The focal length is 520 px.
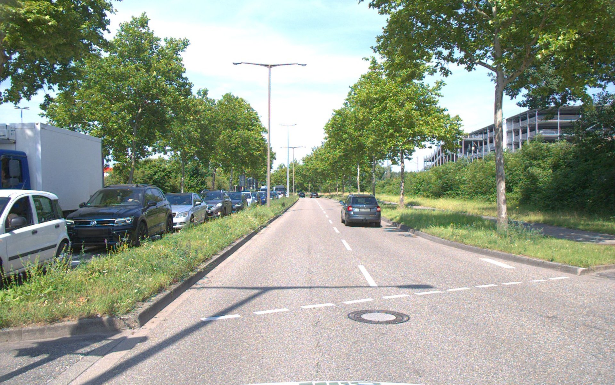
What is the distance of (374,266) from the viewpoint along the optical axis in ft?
34.3

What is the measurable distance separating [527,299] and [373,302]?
7.61 ft

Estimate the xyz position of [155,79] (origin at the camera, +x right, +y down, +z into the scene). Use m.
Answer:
(-9.56, -6.36, 31.49)

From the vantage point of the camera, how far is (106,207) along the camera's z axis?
42.6ft

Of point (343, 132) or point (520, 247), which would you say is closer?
point (520, 247)

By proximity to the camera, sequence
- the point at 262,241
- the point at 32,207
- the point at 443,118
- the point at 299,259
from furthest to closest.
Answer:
the point at 443,118 > the point at 262,241 > the point at 299,259 > the point at 32,207

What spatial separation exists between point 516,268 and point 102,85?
27.9m

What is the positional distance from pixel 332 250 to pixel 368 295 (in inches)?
229

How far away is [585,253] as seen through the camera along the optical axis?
10.8 m

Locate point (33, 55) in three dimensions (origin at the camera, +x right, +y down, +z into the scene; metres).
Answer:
(-11.54, -5.24, 21.38)

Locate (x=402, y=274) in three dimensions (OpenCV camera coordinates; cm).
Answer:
(164, 149, 944)

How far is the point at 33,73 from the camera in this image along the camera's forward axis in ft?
75.0

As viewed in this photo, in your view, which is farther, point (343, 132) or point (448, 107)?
point (343, 132)

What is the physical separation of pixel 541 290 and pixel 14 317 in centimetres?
723

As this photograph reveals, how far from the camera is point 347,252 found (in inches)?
497

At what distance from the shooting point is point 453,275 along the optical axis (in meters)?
9.52

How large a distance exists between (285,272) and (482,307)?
377cm

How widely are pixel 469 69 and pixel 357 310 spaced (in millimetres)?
16355

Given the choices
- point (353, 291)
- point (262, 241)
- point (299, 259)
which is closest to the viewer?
point (353, 291)

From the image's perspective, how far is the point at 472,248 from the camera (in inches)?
567

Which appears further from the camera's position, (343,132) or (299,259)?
(343,132)

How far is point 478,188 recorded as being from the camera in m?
49.6

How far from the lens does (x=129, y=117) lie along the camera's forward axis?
1251 inches
